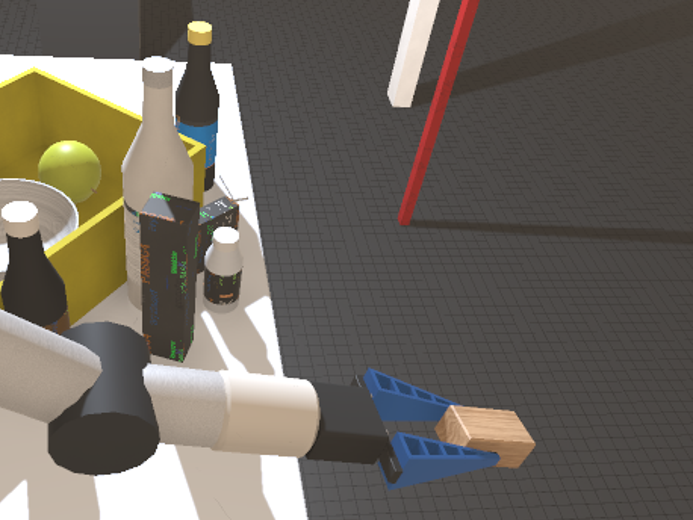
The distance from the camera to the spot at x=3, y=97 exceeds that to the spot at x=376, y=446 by 49.9cm.
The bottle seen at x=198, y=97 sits 96.0cm from the camera.
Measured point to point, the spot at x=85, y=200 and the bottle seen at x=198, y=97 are 21.5cm apart.
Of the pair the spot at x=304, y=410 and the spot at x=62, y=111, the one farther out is the spot at x=62, y=111.
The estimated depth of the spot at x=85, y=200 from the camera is 99.3cm.
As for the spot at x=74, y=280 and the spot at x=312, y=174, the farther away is the spot at x=312, y=174.
